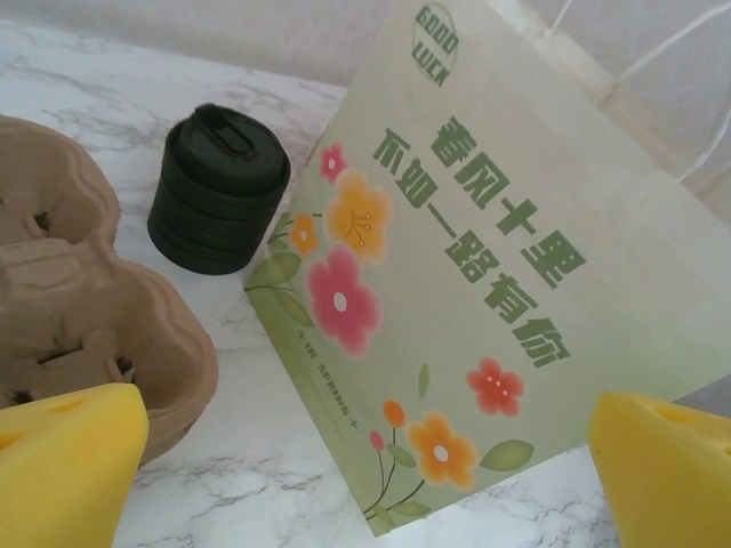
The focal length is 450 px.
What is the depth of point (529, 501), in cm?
38.2
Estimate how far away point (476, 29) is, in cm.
18.5
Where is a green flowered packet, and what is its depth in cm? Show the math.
Location: (483, 263)
Edge pixels: (376, 46), (583, 440)
Apparent size = sqrt((583 - 376)**2 + (440 - 46)**2) = 445 px
True size ~ 20.7 cm
Depth = focal length * true size / apparent size = 450 * 20.7 / 445 = 20.9 cm
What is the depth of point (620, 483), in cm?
8.4
